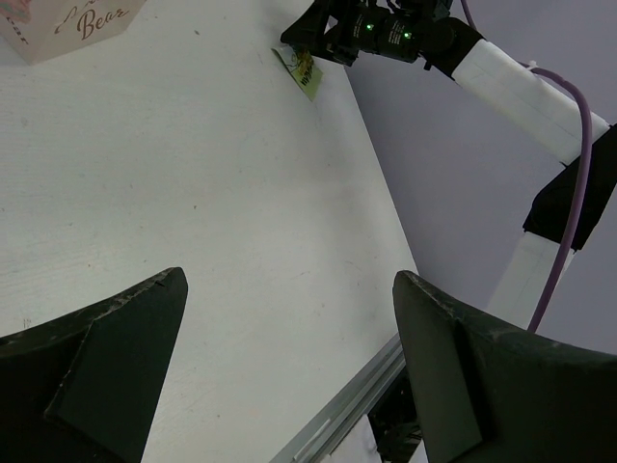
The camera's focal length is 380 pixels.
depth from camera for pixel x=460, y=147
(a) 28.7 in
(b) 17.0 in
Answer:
(a)
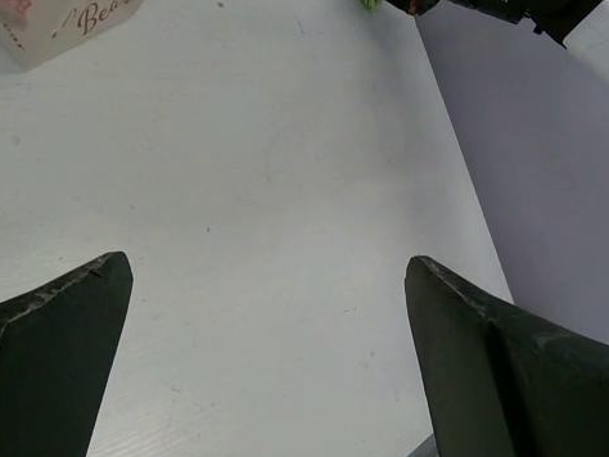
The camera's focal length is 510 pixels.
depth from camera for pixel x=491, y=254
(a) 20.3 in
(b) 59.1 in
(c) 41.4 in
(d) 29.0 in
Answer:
(d)
